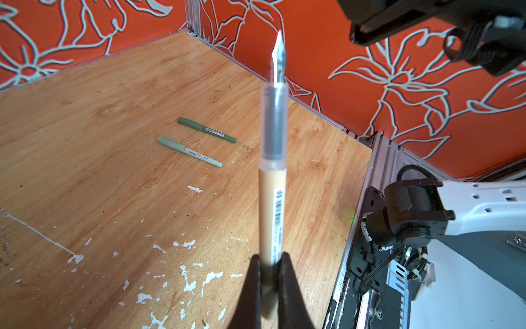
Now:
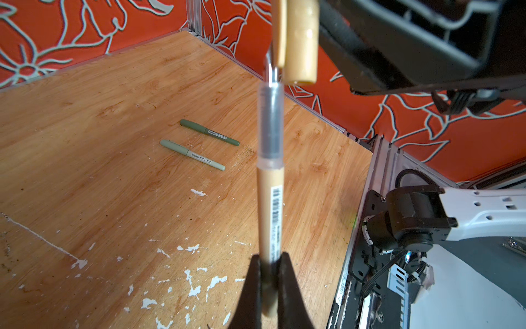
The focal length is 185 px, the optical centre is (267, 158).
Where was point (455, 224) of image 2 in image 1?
[453, 217]
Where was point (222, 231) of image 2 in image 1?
[218, 227]
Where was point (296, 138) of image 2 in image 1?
[294, 135]
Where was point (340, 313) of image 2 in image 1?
[337, 310]
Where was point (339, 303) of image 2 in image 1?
[336, 299]
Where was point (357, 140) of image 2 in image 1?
[356, 137]
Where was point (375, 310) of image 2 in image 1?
[373, 307]
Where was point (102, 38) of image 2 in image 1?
[102, 39]
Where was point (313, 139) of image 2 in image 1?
[312, 136]
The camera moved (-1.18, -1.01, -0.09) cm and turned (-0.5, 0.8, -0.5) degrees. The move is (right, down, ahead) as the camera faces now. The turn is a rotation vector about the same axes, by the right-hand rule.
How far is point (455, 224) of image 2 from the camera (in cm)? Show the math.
Match in image 1: (453, 217)
Lens distortion: small
With the camera's turn undone = (453, 217) rotated by (0.5, -0.8, 0.5) degrees = (447, 216)
Shift in x = 447 − 455 = -8 px, too small to triangulate
Estimated depth ≈ 25.3 cm
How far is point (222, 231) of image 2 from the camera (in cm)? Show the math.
Match in image 1: (218, 227)
Lens distortion: small
With the camera's turn undone = (218, 227) rotated by (0.5, -0.8, 0.5) degrees = (215, 225)
Shift in x = 215 − 222 = -7 px, too small to triangulate
Estimated depth ≈ 32.2 cm
